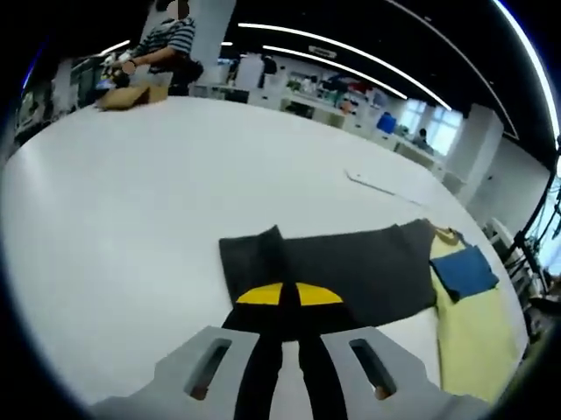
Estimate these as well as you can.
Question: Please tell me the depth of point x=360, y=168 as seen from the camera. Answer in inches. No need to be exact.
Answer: around 18 inches

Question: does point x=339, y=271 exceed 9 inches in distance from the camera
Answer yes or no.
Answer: no

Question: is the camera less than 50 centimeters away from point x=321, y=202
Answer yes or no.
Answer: yes

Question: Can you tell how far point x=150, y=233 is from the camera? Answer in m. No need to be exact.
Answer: around 0.15 meters

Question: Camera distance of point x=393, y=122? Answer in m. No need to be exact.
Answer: around 2.06 meters

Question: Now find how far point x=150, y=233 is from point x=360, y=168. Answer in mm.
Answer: around 474 millimeters

